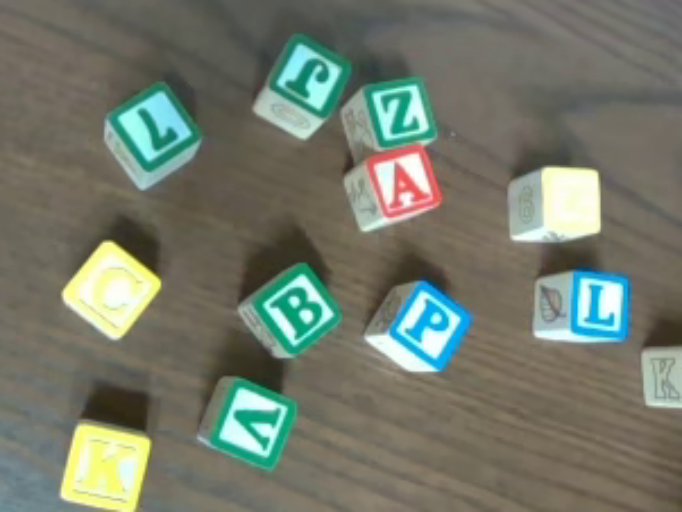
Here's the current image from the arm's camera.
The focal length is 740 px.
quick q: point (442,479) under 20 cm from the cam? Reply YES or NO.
NO.
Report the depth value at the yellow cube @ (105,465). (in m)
0.275 m.
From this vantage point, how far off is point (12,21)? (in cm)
31.8 cm.
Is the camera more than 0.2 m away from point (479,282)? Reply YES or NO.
YES.
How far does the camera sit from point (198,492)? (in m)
0.314 m.
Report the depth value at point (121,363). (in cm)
31.1 cm.
